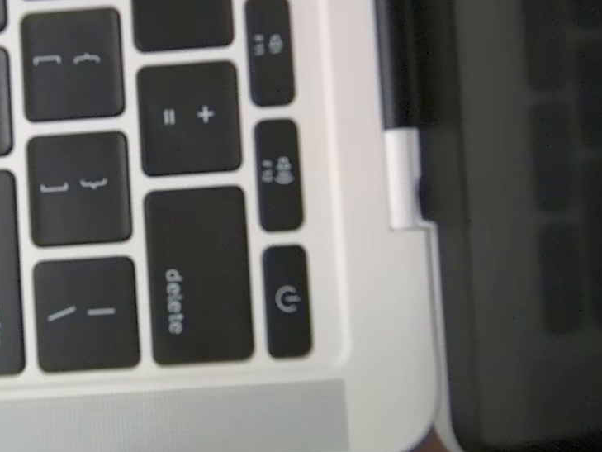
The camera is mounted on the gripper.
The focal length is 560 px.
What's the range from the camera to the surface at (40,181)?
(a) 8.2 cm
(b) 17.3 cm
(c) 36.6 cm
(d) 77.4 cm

a

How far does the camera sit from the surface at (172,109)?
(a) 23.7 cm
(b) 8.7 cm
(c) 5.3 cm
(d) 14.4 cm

b

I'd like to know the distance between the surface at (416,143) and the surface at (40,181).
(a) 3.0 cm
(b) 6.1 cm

b

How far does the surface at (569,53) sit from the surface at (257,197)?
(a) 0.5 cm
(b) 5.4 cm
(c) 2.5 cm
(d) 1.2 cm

b

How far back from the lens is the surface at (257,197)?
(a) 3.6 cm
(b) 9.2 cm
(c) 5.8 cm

b

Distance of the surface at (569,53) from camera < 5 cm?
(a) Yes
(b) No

b

